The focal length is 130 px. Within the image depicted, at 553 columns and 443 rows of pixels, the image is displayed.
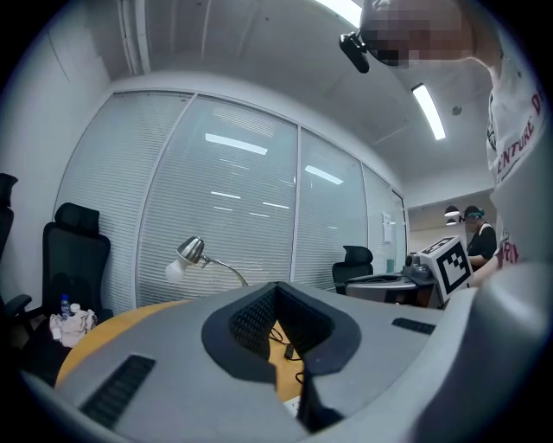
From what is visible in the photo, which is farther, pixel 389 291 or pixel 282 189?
pixel 282 189

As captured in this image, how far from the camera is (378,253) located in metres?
1.499

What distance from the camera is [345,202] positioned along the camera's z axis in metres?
1.314

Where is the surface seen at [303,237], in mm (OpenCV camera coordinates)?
(228, 144, 1032)

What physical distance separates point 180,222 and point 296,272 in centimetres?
89.3

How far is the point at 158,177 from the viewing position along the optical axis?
26.32 inches

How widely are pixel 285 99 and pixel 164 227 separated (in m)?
1.780

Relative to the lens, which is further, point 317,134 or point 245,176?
point 317,134

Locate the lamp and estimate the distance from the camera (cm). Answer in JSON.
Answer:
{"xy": [192, 253], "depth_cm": 26.3}

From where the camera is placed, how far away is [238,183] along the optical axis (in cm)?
88.1

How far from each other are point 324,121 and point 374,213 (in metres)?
1.427

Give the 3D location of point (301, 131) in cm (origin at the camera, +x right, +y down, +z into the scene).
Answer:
(27.2, -93.1, 121.8)

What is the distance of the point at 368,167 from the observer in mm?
1698

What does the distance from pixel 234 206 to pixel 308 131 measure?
1173mm

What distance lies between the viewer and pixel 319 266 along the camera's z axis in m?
1.057

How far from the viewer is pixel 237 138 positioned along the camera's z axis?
3.032 feet

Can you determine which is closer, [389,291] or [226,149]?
[389,291]

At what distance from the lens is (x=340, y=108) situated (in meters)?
1.654
